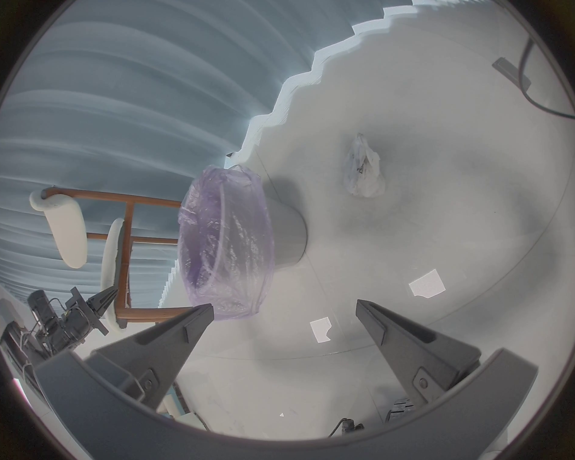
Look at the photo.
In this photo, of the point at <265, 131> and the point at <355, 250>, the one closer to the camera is the point at <355, 250>.
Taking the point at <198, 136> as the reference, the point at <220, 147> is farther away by 8.9 cm.
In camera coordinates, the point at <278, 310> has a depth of 42.6 cm.
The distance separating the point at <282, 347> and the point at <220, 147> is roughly 75.8 cm.
